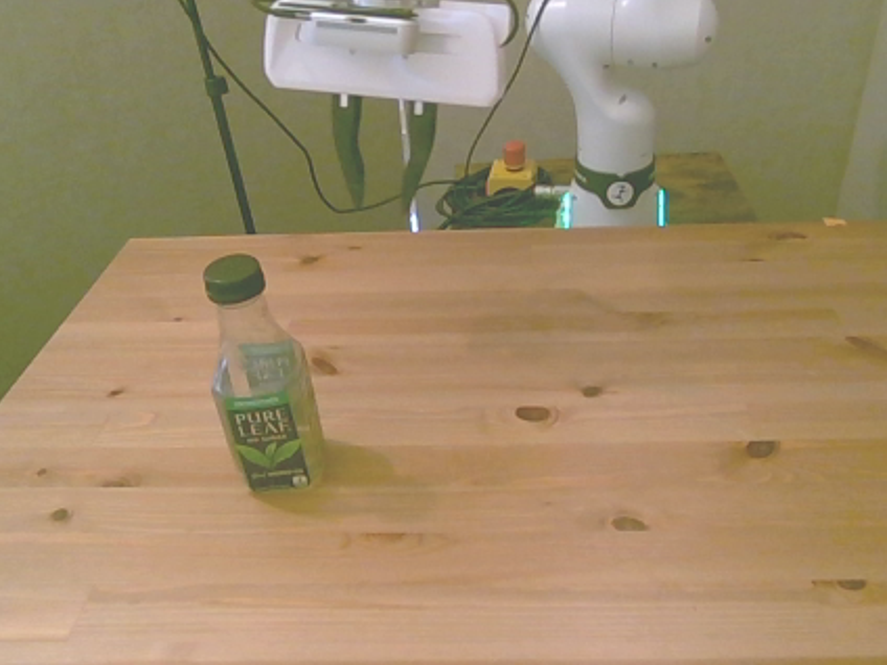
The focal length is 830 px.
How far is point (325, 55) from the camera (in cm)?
67.9
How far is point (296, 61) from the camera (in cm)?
68.5
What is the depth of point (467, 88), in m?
0.666
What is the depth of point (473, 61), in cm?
65.8
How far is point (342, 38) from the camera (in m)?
0.674
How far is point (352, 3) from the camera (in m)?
0.659
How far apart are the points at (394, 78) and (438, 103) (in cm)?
4.1
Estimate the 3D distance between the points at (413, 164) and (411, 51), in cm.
9.3
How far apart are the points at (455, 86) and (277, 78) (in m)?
0.153
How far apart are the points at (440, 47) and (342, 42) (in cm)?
8.1
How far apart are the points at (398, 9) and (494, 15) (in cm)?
7.6
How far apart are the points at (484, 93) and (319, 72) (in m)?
0.140
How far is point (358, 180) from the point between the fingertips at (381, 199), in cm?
2.7
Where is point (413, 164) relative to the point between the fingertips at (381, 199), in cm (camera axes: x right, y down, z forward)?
3.0, -2.7, -2.8
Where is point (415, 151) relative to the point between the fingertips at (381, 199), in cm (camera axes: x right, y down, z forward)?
3.3, -3.7, -3.2
